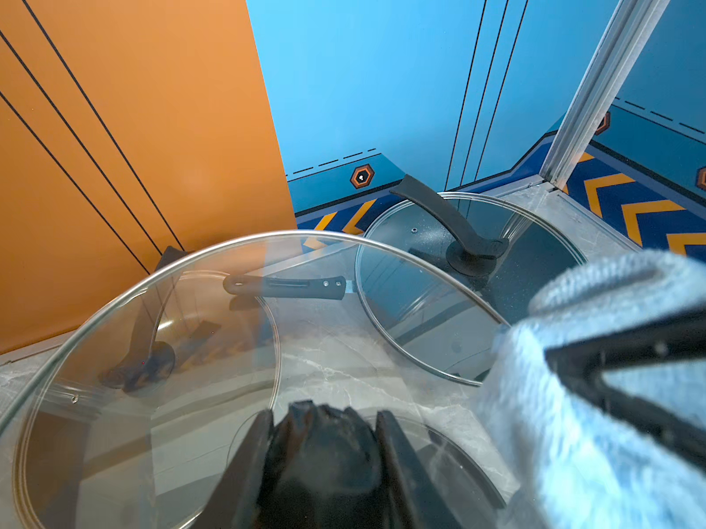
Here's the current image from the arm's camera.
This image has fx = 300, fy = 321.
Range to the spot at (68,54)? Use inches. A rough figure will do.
It's 11 in away.
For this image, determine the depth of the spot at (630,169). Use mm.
Depth: 598 mm.
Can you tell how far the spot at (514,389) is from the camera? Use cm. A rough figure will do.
Depth: 11 cm.
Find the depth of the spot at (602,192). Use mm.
Somewhere near 654 mm.
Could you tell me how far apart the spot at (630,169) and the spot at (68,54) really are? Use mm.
That's roughly 871 mm.
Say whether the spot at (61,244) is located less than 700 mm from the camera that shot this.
Yes
